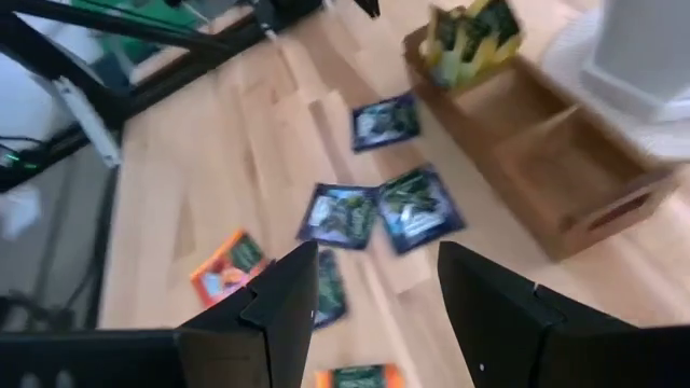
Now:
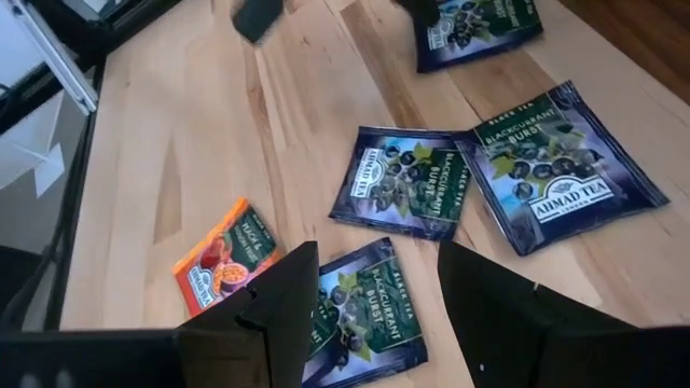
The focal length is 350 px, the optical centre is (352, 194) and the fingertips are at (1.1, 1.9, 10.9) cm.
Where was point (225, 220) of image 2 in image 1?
[228, 243]
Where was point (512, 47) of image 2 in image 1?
[406, 139]
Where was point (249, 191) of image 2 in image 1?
[244, 224]
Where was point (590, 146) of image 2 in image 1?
[435, 196]
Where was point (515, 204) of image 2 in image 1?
[398, 227]
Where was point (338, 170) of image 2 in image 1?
[302, 210]
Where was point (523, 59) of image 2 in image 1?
[411, 146]
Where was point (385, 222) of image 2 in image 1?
[328, 240]
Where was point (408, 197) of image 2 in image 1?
[342, 225]
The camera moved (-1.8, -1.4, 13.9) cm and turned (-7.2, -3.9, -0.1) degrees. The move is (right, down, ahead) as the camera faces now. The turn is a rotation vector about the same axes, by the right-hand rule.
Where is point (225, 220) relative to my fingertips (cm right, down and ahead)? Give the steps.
Same point in image 1: (228, 243)
Lens distortion: small
Corrected for the turn = (228, 243) rotated by (7.2, 3.9, 0.1) degrees = (255, 198)
Parallax in x = 255 - 225 = 30 px
Pixels from centre = 255 - 352 = -97 px
Depth = (focal length * move right - pixels from centre * move ahead) / parallax = (350 * (-1.8) - (-97) * 13.9) / 30 = (-630 - (-1348.3)) / 30 = 718.3 / 30 = 23.9 cm
Right of the camera = (x - centre x) * depth / focal length = (225 - 352) * 23.9 / 350 = -8.7 cm
Down from the camera = (y - centre y) * depth / focal length = (220 - 194) * 23.9 / 350 = 1.8 cm
Offset = (right, down, depth) - fingertips = (-8.7, 1.8, 23.9) - (1.1, 1.9, 10.9) = (-9.8, -0.1, 13.0) cm
Would the fingertips close on that exact spot? no
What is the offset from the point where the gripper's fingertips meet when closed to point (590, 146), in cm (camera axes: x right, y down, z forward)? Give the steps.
Same point in image 1: (435, 196)
Lens distortion: small
Corrected for the turn = (435, 196) rotated by (7.2, 3.9, 0.1) degrees = (461, 152)
Parallax in x = 461 - 590 = -129 px
Pixels from centre = 461 - 352 = 109 px
Depth = (focal length * move right - pixels from centre * move ahead) / parallax = (350 * (-1.8) - 109 * 13.9) / (-129) = (-630 - 1515.1) / (-129) = -2145.1 / (-129) = 16.6 cm
Right of the camera ~ 11.4 cm
Down from the camera ~ -2.4 cm
Offset = (right, down, depth) - fingertips = (11.4, -2.4, 16.6) - (1.1, 1.9, 10.9) = (10.3, -4.3, 5.7) cm
Would the fingertips close on that exact spot? no
